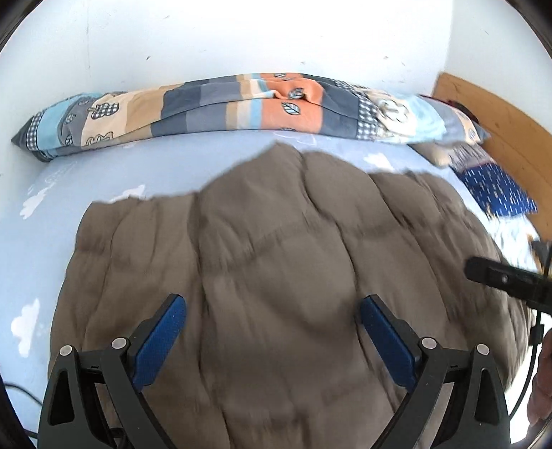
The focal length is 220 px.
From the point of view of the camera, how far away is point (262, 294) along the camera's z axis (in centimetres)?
11.3

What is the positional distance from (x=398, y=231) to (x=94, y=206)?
28.6 cm

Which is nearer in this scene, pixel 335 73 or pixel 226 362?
pixel 226 362

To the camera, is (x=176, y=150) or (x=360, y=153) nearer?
(x=176, y=150)

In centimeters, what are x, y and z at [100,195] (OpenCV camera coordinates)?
(-36.0, -6.5, 34.1)

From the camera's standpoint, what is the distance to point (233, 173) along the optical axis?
0.585 feet

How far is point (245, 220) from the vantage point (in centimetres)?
14.7

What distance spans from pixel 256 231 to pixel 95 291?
13.1cm

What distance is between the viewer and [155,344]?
71mm

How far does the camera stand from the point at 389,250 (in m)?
0.138

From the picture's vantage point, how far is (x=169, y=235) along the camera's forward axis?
0.522ft

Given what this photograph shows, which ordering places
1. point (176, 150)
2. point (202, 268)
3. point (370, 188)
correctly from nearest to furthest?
point (202, 268)
point (370, 188)
point (176, 150)

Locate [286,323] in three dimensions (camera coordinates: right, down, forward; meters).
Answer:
(0.006, 0.049, 0.102)

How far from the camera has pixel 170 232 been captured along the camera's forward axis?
16.1cm

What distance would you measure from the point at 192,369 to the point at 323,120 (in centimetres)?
63.3

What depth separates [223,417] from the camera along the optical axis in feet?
0.255

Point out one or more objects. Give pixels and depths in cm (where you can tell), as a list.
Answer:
- wooden headboard (496, 117)
- pale blue bedsheet (32, 245)
- white wall (240, 34)
- patchwork pillow (240, 102): 52.5 cm
- brown quilted coat (275, 281): 11.6 cm

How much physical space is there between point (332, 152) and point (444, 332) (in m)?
0.509
